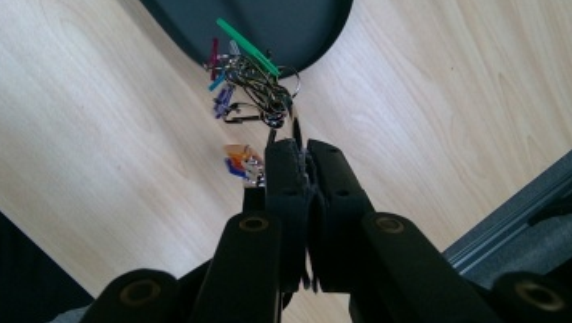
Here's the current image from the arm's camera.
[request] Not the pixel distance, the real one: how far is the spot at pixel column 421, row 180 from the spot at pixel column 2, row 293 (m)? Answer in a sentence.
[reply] I get 0.425 metres.
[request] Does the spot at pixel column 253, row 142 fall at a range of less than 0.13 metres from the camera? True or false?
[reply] False
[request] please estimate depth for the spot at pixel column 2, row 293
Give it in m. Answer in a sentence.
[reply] The depth is 0.327 metres.
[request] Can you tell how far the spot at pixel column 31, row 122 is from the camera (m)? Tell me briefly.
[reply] About 0.262 metres.
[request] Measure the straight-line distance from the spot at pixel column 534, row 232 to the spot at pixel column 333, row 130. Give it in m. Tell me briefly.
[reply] 1.254 metres or so.
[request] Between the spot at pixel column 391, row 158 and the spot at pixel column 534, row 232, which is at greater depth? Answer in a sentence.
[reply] The spot at pixel column 534, row 232 lies farther out.
